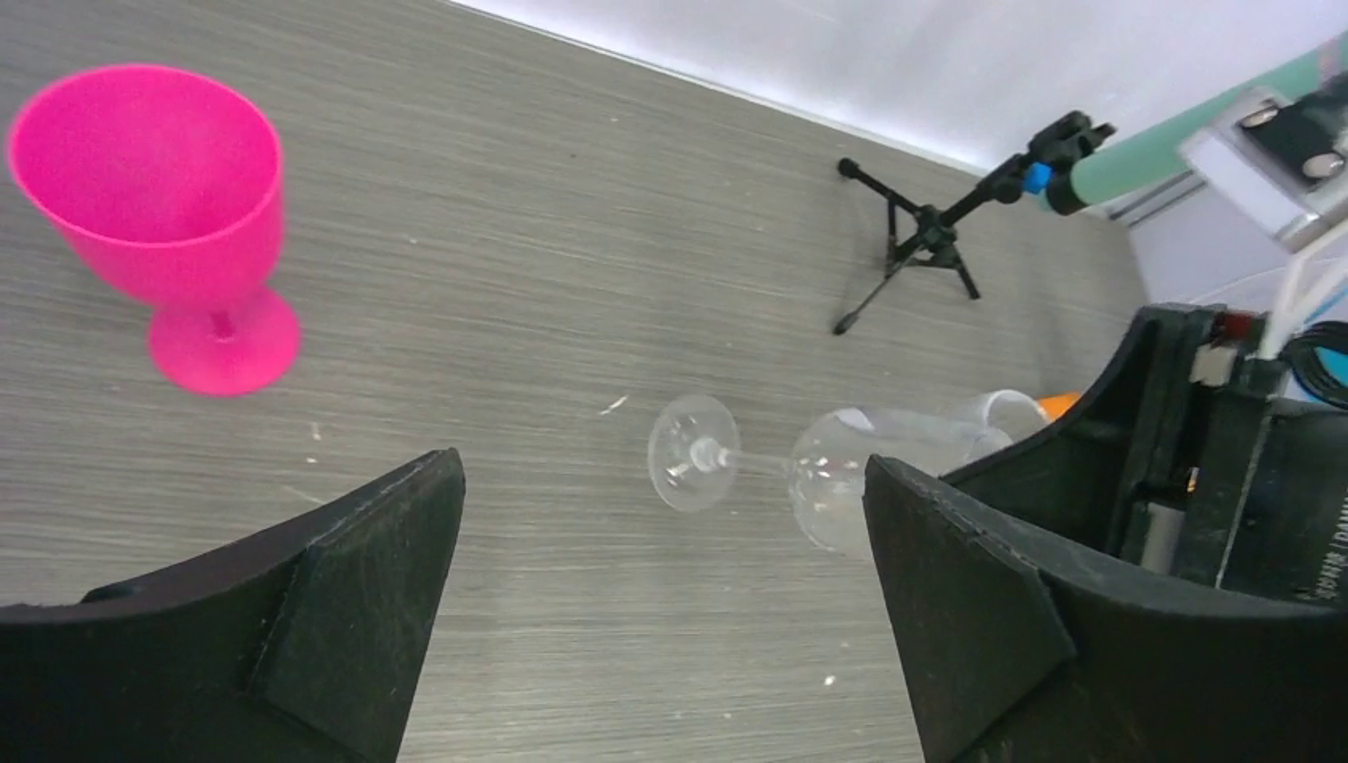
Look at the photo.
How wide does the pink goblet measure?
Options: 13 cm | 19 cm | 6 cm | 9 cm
9 cm
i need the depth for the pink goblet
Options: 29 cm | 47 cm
29 cm
